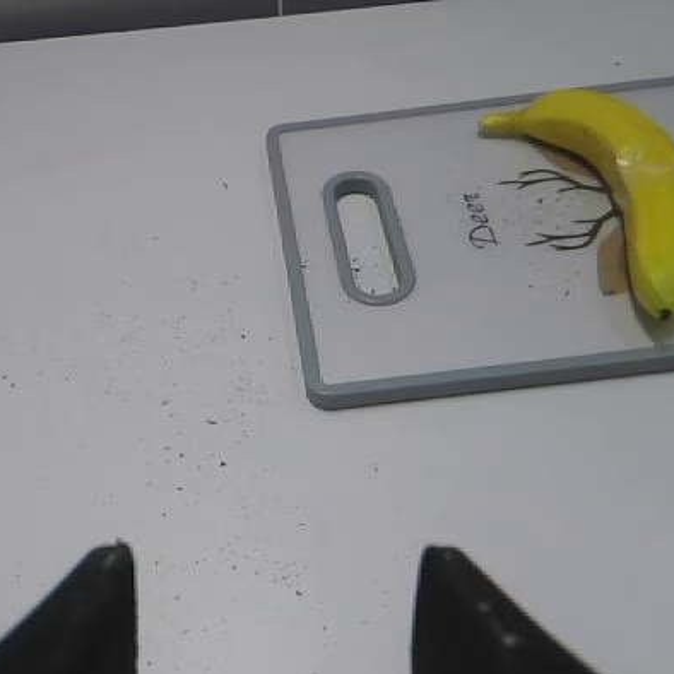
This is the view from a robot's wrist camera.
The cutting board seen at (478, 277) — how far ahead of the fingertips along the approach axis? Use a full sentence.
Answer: The along-axis distance from the fingertips to the cutting board seen at (478, 277) works out to 34.0 centimetres.
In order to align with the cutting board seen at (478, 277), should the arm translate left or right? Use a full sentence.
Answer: The cutting board seen at (478, 277) is positioned to the gripper's right.
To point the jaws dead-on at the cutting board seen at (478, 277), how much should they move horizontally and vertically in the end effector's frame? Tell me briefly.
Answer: It's 11.2 centimetres to the right and 3.1 centimetres down.
